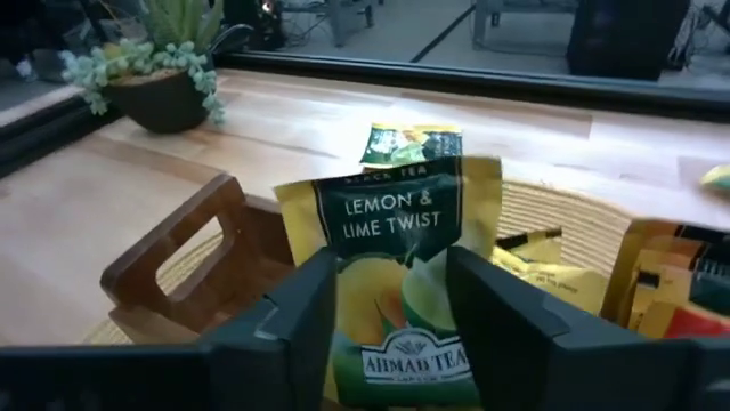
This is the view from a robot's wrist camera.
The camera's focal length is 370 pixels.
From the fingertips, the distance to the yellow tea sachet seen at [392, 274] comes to 9 mm.
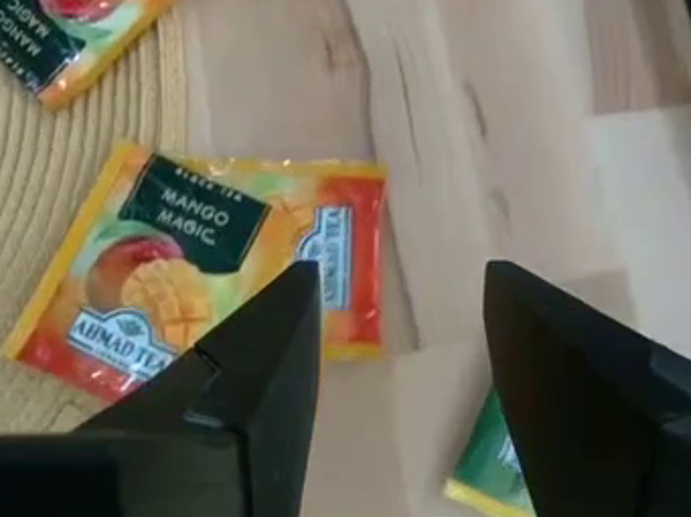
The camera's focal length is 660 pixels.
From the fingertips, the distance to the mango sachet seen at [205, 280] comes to 113 mm.
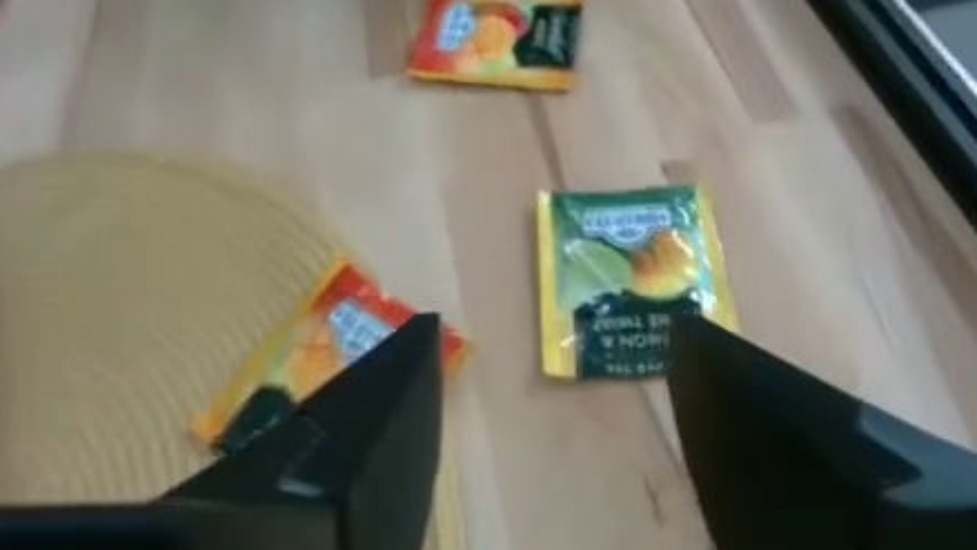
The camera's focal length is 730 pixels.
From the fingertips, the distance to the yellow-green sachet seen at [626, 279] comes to 150 mm.
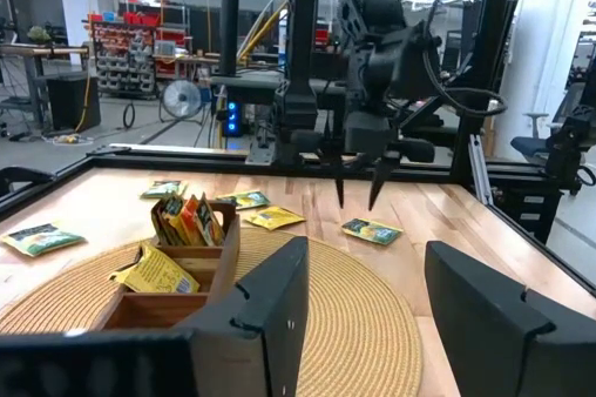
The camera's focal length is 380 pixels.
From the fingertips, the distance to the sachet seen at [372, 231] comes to 428 mm.
